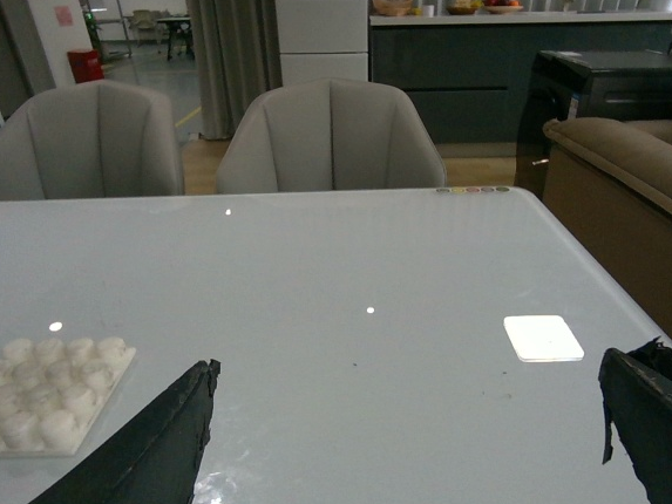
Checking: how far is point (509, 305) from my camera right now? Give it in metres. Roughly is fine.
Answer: 0.57 metres
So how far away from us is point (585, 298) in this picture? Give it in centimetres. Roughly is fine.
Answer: 58 centimetres
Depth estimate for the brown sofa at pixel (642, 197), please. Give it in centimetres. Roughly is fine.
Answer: 112 centimetres
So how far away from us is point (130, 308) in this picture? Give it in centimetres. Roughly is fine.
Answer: 59 centimetres
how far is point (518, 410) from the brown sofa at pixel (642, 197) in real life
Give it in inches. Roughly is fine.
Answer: 37 inches
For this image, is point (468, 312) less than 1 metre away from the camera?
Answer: Yes
